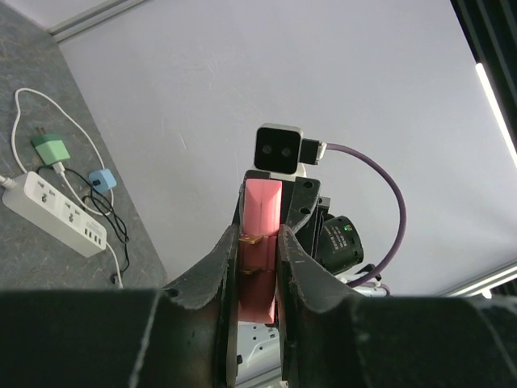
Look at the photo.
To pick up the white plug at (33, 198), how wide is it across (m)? 0.055
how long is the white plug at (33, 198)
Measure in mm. 157
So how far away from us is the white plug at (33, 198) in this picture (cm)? 40.5
